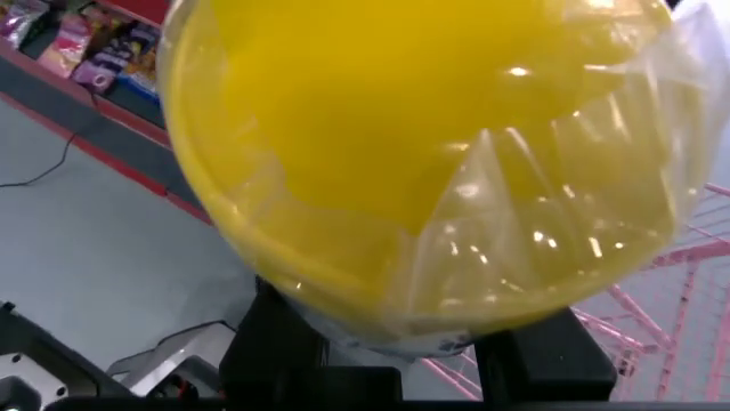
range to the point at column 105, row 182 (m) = 1.35
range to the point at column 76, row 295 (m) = 1.22
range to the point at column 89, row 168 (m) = 1.38
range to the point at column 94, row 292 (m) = 1.21
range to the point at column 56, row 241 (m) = 1.29
